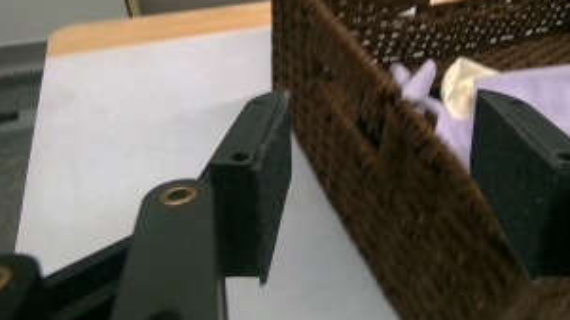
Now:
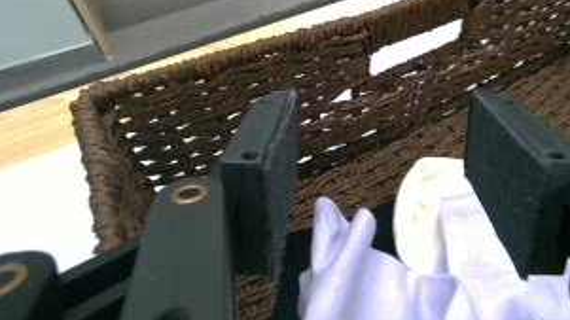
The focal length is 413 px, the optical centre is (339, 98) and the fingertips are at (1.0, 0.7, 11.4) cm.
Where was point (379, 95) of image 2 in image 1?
[433, 17]
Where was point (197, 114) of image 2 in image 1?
out of view
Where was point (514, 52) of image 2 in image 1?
[527, 15]
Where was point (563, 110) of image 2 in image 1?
[560, 62]
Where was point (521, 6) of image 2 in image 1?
out of view
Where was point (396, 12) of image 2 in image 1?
out of view
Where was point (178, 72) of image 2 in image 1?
out of view
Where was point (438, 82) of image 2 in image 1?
[472, 22]
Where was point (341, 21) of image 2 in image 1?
out of view
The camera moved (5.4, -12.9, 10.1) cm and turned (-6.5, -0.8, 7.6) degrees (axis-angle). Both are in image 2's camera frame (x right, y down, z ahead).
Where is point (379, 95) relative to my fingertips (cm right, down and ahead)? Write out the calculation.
Same point in image 1: (433, 17)
Lens distortion: small
Corrected for the turn = (433, 17) rotated by (6.5, 0.8, -7.6) degrees = (427, -46)
Parallax in y = -46 - 95 = -141 px
Pixels from centre = -46 - 98 = -144 px
Depth = (focal length × move down - pixels from centre × move ahead) / parallax = (413 × (-12.9) - (-144) × 10.1) / (-141) = (-5327.7 - (-1454.4)) / (-141) = -3873.3 / (-141) = 27.5 cm
Right of the camera = (x - centre x) × depth / focal length = (379 - 339) × 27.5 / 413 = 2.7 cm
Down from the camera = (y - centre y) × depth / focal length = (95 - 98) × 27.5 / 413 = -0.2 cm
Offset = (right, down, depth) - fingertips = (2.7, -0.2, 27.5) - (1.0, 0.7, 11.4) = (1.7, -0.9, 16.1) cm
Between the fingers? no
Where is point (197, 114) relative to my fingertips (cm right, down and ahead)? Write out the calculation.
Same point in image 1: out of view, so can't triangulate
Depth ≈ 21.7 cm
Right of the camera = (x - centre x) × depth / focal length = (197 - 339) × 21.7 / 413 = -7.5 cm
Down from the camera = (y - centre y) × depth / focal length = (114 - 98) × 21.7 / 413 = 0.8 cm
Offset = (right, down, depth) - fingertips = (-7.5, 0.8, 21.7) - (1.0, 0.7, 11.4) = (-8.5, 0.1, 10.3) cm
Between the fingers? no
